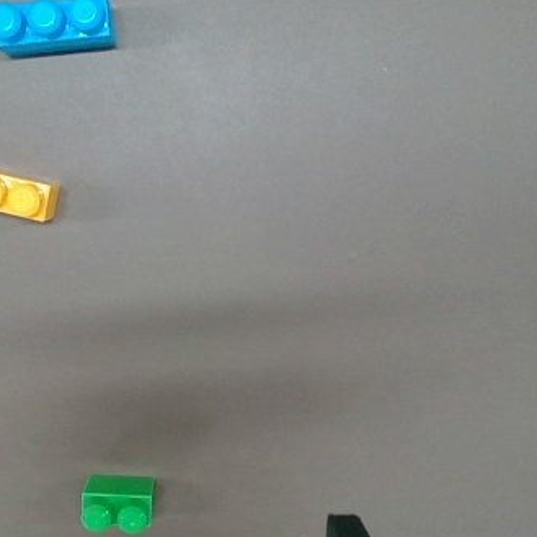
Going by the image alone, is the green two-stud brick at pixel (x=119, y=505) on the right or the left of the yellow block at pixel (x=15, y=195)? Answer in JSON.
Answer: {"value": "right"}
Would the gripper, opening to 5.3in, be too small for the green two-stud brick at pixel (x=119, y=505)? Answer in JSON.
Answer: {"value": false}
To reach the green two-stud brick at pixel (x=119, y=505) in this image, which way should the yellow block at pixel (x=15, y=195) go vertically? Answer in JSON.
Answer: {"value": "down"}
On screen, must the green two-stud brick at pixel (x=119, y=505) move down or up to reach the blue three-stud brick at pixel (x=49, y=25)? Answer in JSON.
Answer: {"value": "up"}
